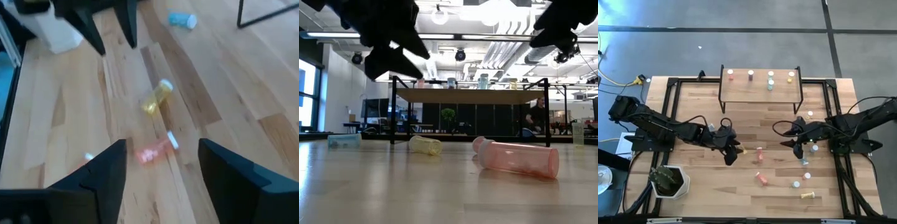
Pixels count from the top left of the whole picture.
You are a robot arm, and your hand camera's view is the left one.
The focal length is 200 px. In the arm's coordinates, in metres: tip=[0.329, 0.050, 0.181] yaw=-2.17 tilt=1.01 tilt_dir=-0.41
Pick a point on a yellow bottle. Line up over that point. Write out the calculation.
Yellow bottle: at (155, 98)
Going straight down, the gripper lands at: (196, 208)
Gap right in the picture ~ -0.046 m
Gap up in the picture ~ 0.181 m
Picture right, in the arm's axes = (cos(yaw), sin(yaw)) = (cos(-2.17), sin(-2.17)) = (-0.564, -0.826)
Picture up, in the arm's axes = (-sin(yaw), cos(yaw)) = (0.826, -0.564)
Move = gap right * picture right + gap up * picture up = -0.046 * (-0.564, -0.826) + 0.181 * (0.826, -0.564) = (0.175, -0.064) m
Goal = tip + move = (0.329, 0.050) + (0.175, -0.064) = (0.504, -0.014) m
Length of the move = sqrt(0.175**2 + (-0.064)**2) = 0.186 m
Lined up already (within 0.02 m)? 0.186 >= 0.02, so no
